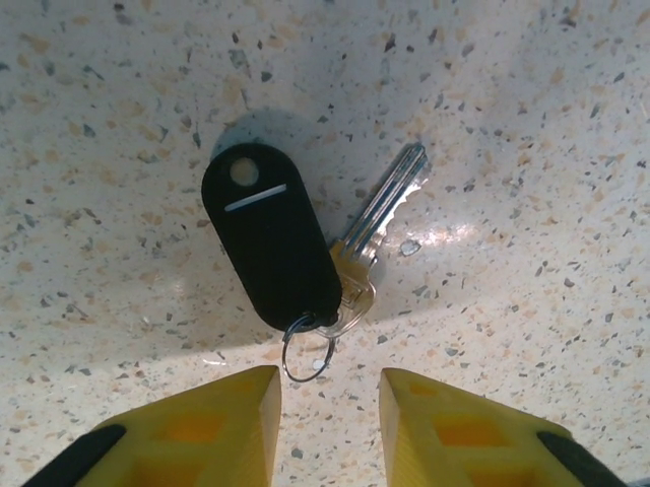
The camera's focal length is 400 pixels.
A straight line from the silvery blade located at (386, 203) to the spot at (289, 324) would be 0.037 meters long.
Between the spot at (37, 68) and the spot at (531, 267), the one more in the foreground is the spot at (37, 68).
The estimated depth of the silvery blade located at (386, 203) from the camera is 0.094 meters.
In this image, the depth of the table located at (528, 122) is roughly 0.091 meters.
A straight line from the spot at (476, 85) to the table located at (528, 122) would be 0.016 meters long.
